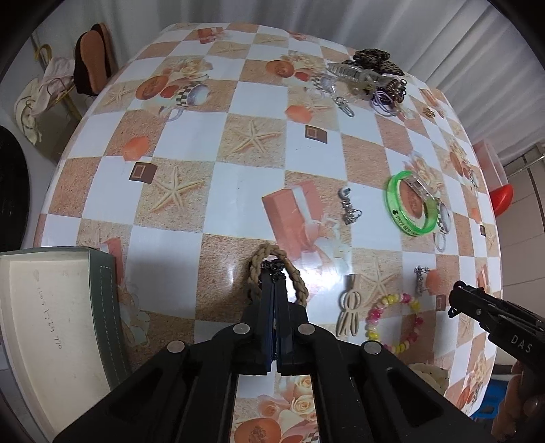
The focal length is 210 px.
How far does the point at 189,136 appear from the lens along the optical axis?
17.5cm

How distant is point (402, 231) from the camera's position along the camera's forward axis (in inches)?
7.67

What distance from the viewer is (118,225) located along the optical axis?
0.141m

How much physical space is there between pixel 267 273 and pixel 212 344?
0.081 m

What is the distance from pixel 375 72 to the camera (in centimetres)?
22.9

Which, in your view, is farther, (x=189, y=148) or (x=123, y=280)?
(x=189, y=148)

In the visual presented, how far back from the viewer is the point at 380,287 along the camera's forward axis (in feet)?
0.570

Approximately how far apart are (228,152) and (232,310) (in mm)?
136

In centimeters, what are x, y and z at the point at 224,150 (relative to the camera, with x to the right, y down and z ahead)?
(-4.6, -7.5, 17.8)

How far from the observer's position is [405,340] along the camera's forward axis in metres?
0.164

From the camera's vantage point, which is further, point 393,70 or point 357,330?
point 393,70

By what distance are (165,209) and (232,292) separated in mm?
86

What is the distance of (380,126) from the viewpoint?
234 millimetres

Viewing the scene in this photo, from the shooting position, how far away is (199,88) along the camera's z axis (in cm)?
19.4

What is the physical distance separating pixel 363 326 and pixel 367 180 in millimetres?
144

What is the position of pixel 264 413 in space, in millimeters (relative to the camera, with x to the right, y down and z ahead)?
(-8, 150, 127)

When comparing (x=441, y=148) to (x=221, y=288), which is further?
(x=441, y=148)

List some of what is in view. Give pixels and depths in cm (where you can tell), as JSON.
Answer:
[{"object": "braided rope bracelet", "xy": [293, 274]}, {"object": "grey box", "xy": [51, 306]}, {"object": "worktop", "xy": [238, 177], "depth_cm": 17.4}]
